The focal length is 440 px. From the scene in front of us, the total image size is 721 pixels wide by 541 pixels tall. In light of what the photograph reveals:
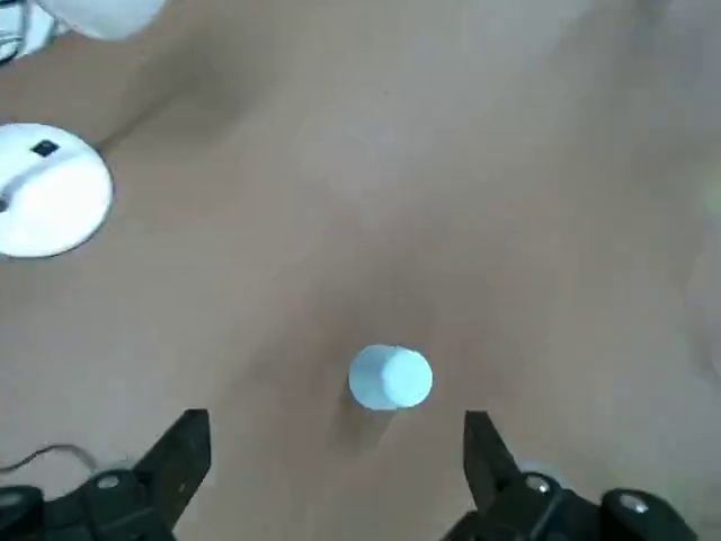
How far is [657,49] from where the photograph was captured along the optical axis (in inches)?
33.37

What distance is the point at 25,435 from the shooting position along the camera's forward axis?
394 mm

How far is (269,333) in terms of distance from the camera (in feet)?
1.597

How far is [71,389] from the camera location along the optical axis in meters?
0.413

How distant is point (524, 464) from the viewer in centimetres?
55.8

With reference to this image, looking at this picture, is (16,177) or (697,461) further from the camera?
(697,461)

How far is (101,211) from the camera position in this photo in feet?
1.469

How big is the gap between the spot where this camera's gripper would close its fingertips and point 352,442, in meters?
0.362

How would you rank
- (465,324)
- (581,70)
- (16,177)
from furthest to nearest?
(581,70) → (465,324) → (16,177)

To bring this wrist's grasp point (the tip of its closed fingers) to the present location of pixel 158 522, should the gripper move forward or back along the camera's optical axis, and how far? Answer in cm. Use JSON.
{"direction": "back", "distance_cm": 7.8}

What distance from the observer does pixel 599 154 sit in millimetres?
728

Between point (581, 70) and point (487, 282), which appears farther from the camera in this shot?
point (581, 70)

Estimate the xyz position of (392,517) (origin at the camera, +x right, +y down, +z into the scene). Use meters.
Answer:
(0.034, 0.271, 0.488)

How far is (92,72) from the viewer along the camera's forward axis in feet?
1.581

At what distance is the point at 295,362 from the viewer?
1.605 feet

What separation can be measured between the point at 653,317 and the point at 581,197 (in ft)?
0.729

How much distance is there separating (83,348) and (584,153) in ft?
2.469

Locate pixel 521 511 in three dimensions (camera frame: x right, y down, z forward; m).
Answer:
(0.032, 0.047, 0.087)

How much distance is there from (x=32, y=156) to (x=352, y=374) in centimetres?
39.5

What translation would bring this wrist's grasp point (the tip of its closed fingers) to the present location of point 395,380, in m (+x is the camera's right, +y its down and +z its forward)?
(0.042, 0.053, 0.282)

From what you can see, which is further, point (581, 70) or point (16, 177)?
point (581, 70)

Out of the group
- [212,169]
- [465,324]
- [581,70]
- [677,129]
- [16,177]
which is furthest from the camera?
[677,129]

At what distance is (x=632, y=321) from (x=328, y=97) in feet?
1.851

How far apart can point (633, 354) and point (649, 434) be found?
4.59 inches

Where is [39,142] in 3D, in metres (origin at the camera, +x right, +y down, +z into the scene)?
(-0.319, -0.133, 0.429)

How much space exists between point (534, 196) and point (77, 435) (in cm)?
64.5

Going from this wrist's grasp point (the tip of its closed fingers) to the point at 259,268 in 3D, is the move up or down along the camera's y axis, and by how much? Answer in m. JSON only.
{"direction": "up", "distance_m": 0.060}
